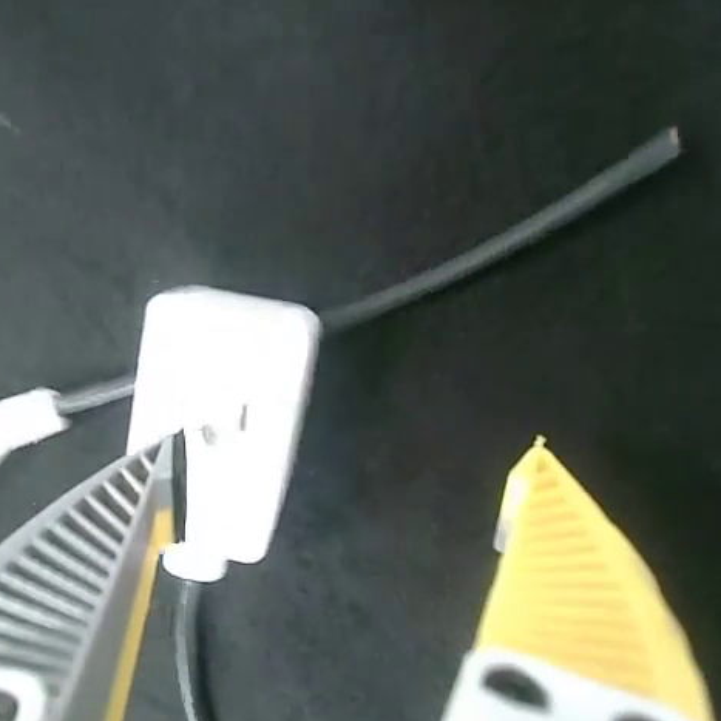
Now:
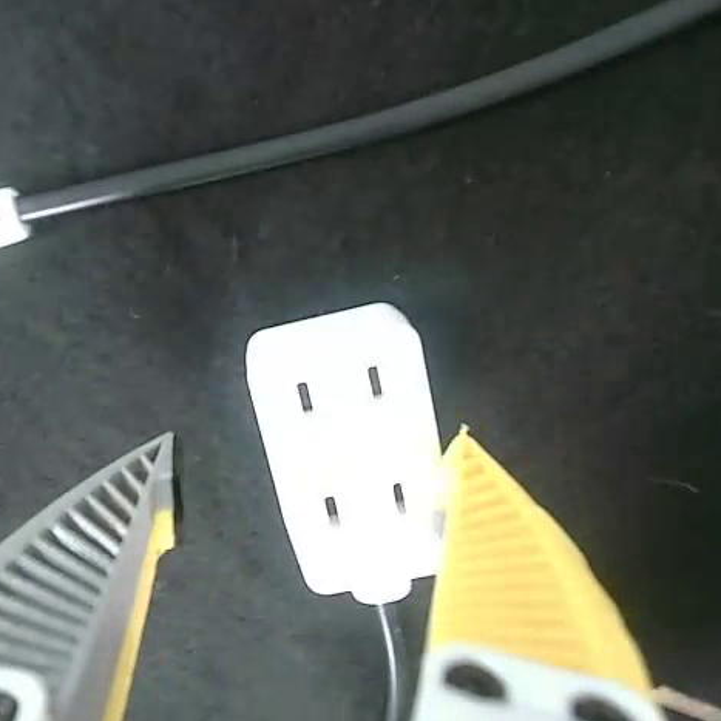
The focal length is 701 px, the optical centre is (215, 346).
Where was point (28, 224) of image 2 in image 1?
[66, 418]
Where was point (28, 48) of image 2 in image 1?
[65, 274]
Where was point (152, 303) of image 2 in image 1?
hidden
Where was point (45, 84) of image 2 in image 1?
[78, 299]
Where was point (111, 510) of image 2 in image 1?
on the gripper
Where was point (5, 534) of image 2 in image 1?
hidden
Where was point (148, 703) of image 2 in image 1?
out of view
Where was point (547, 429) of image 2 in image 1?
hidden
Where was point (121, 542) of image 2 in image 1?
on the gripper
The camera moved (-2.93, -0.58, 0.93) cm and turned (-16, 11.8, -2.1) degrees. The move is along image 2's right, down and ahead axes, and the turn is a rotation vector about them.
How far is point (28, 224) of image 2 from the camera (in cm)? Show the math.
Match in image 1: (66, 418)
Lens distortion: small
Without the rotation = (66, 418) rotated by (16, -11.8, 2.1) degrees = (-97, 209)
Shift in x = -97 - 28 = -125 px
Pixels from centre = -97 - 215 = -312 px
Depth = (focal length * move right - pixels from centre * move ahead) / shift = (701 * (-2.93) - (-312) * 0.93) / (-125) = (-2053.93 - (-290.16)) / (-125) = -1763.77 / (-125) = 14.1 cm
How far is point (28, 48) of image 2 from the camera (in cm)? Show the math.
Match in image 1: (65, 274)
Lens distortion: small
Without the rotation = (65, 274) rotated by (16, -11.8, 2.1) degrees = (-107, 41)
Shift in x = -107 - 28 = -135 px
Pixels from centre = -107 - 215 = -322 px
Depth = (focal length * move right - pixels from centre * move ahead) / shift = (701 * (-2.93) - (-322) * 0.93) / (-135) = (-2053.93 - (-299.46)) / (-135) = -1754.47 / (-135) = 13.0 cm
